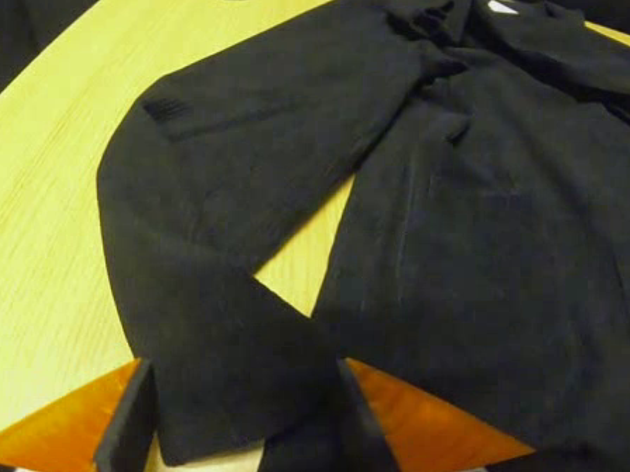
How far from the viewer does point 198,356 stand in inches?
5.55

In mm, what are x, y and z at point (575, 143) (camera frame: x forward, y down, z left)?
(245, -59, -170)

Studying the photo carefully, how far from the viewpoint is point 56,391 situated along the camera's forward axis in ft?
0.41

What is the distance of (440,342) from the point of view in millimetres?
156

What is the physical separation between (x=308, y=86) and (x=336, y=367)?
0.18m

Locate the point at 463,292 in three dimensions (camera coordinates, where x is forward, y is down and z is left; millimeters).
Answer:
(170, 27, -59)

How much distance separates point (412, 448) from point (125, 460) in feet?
0.23

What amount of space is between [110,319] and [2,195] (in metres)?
0.09

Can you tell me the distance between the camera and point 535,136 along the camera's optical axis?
0.24m

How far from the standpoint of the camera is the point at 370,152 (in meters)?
0.21

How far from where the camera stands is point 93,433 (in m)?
0.09

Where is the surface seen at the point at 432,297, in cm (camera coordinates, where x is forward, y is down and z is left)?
(16.8, 2.8, -4.6)

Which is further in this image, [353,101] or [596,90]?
[596,90]

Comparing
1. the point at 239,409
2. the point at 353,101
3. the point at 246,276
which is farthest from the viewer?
the point at 353,101

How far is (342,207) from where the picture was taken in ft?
0.64

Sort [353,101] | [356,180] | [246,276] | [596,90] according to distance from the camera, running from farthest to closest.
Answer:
[596,90] > [353,101] > [356,180] > [246,276]

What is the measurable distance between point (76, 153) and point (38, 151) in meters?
0.02

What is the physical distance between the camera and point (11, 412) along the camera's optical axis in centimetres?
11.5

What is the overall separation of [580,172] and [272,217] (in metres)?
0.18

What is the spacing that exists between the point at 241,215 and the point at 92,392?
10.1 cm

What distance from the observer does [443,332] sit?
0.16 metres

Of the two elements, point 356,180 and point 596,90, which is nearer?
point 356,180

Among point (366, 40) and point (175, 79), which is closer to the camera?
point (175, 79)
